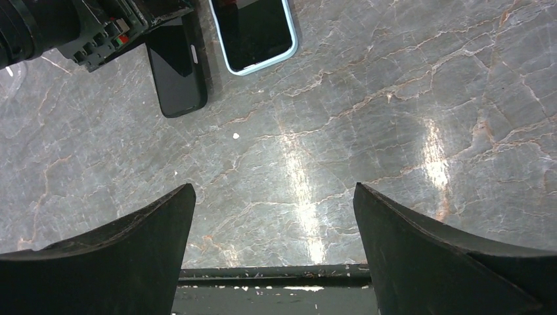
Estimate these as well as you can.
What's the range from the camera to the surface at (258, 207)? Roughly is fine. 0.31 m
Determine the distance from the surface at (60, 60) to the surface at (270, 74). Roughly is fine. 0.33 m
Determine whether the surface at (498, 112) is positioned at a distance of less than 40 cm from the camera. yes
